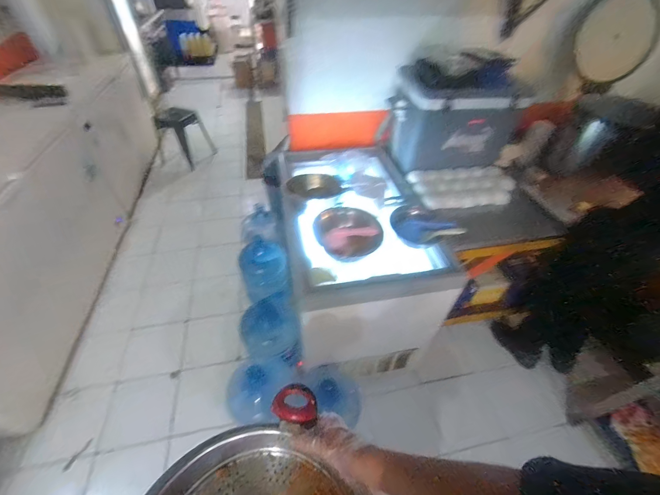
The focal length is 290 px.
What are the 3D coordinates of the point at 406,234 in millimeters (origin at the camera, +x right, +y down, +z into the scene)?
(298, -52, 1144)

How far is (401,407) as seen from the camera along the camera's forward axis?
142.6 centimetres

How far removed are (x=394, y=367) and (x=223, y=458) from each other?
1.086 m

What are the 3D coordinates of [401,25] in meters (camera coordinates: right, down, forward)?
(0.330, -1.026, 1.361)

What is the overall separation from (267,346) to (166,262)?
5.173ft

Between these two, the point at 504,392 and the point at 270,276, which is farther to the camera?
the point at 270,276

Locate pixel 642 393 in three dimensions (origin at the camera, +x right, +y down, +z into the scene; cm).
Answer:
(121.0, 56.7, 113.9)

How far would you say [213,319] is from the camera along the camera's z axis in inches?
72.90

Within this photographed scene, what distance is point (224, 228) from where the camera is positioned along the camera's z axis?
267.8 cm

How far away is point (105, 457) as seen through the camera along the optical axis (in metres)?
1.354

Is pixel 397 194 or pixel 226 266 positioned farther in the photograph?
pixel 226 266

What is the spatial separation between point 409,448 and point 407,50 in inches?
73.08

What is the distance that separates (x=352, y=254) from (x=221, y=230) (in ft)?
6.491

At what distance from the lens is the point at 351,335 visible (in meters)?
1.373

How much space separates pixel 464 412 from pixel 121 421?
166.5cm

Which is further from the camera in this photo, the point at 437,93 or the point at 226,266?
the point at 226,266

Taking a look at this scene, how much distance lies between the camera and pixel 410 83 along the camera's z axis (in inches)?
55.83

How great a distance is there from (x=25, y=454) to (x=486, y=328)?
2305mm

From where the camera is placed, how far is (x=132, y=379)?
1584 mm

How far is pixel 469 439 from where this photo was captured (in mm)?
1373

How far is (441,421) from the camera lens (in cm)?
140.9

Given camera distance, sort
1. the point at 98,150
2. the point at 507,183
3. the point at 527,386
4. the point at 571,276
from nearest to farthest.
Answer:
the point at 571,276
the point at 527,386
the point at 507,183
the point at 98,150

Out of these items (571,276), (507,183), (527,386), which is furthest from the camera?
(507,183)
